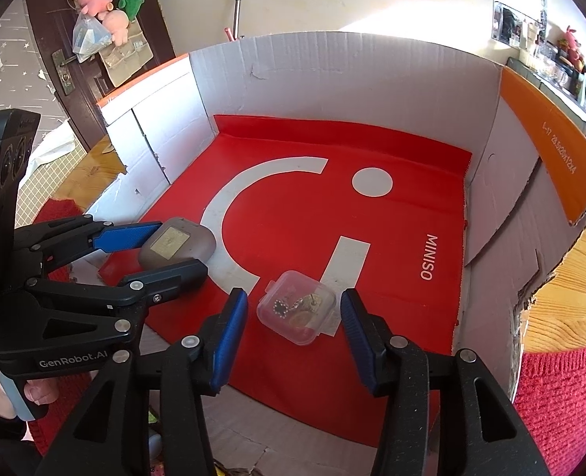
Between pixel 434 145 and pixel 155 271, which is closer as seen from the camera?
pixel 155 271

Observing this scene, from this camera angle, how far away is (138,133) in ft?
0.56

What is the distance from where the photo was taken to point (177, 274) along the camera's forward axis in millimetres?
123

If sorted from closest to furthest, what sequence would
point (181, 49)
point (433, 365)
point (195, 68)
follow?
point (433, 365), point (195, 68), point (181, 49)

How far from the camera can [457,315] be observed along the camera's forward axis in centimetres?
10.7

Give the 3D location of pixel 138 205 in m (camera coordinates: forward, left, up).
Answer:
(0.196, 0.146, 0.030)

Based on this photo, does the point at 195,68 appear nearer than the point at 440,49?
No

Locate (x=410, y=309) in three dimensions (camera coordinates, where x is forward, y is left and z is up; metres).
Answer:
(0.117, -0.063, -0.039)

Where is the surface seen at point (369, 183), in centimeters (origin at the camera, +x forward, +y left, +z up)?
(17.4, -5.7, 4.1)

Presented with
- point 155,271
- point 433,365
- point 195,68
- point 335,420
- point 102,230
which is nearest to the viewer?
point 433,365

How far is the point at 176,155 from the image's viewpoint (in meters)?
0.22

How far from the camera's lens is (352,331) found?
0.304ft

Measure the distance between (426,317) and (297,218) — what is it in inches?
4.07

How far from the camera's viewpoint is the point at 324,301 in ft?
0.41

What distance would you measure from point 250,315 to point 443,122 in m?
0.18

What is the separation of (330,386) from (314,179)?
0.474 ft

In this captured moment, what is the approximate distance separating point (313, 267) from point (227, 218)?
0.249 feet

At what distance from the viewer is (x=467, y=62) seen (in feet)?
0.32

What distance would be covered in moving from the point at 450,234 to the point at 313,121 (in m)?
0.14

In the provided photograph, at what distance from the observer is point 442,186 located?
16.1 cm

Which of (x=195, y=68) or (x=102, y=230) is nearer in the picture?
(x=102, y=230)

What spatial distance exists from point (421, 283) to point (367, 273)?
0.03 m

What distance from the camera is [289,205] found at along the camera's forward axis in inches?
6.84
